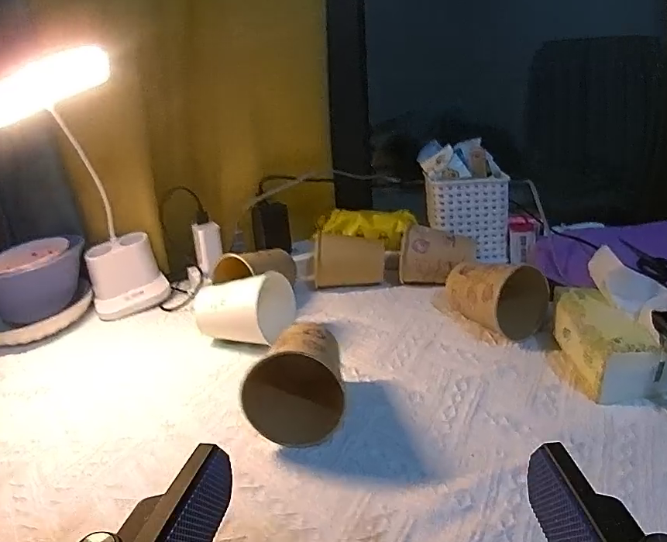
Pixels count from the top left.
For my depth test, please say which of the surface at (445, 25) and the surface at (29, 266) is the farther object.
The surface at (445, 25).
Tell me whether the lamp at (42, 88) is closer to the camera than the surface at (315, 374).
No.
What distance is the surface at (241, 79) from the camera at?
~56 centimetres.
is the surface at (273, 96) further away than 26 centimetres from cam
Yes.
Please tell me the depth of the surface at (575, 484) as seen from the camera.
~8 centimetres.
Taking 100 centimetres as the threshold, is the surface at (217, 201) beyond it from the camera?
No.
